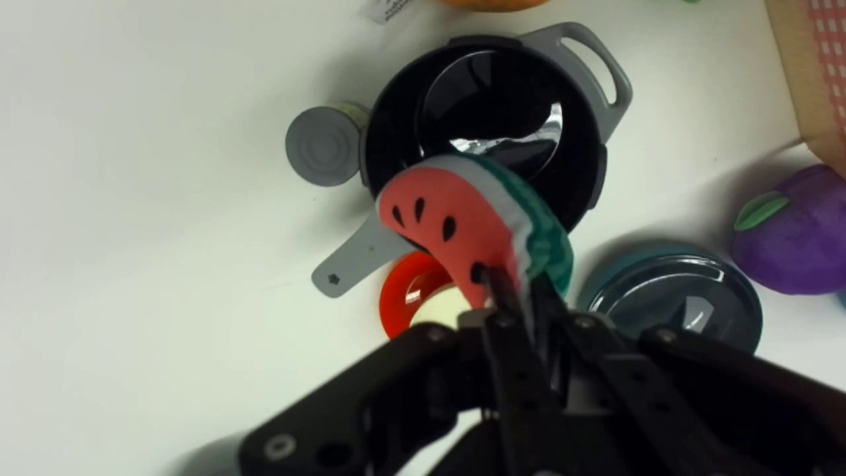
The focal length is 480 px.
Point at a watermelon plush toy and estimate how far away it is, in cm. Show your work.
Position in the image: (457, 202)
Edges: (448, 271), (528, 185)
Apparent size = √((528 - 448)² + (271 - 185)²) = 117 px
Physical size ≈ 4.3 cm
Depth = focal length · physical size / apparent size = 480 · 4.3 / 117 = 17.6 cm
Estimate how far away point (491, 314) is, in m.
0.132
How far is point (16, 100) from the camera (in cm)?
32.4
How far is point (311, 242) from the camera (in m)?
0.342
